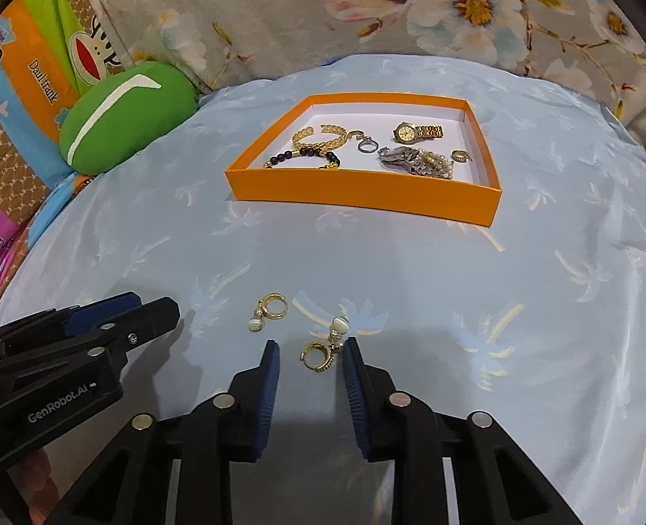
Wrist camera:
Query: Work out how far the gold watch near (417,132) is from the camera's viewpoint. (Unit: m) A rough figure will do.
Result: 0.25 meters
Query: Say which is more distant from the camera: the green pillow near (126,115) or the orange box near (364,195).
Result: the green pillow
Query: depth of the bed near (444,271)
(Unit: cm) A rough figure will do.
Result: 15 centimeters
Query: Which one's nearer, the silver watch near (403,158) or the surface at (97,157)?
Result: the silver watch near (403,158)
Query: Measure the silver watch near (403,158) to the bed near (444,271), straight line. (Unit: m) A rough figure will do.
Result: 0.11 meters
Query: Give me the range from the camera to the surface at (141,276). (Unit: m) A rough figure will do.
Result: 0.19 meters
